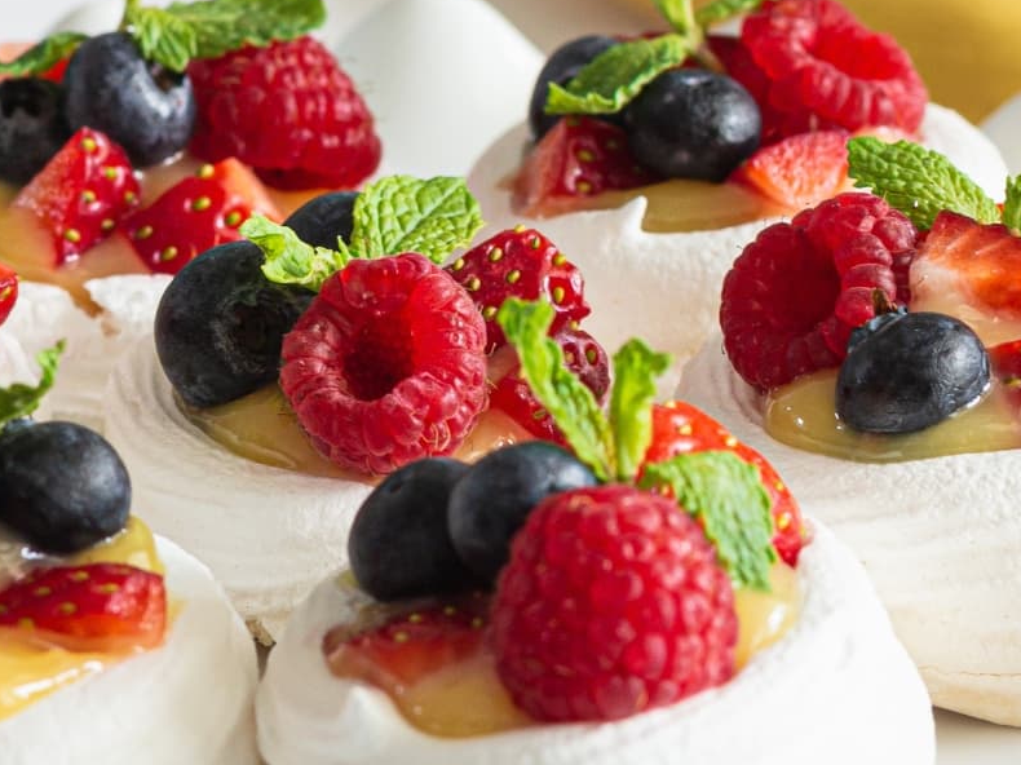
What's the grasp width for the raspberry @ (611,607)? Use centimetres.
2.1 centimetres

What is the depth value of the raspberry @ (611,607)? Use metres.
0.387 metres

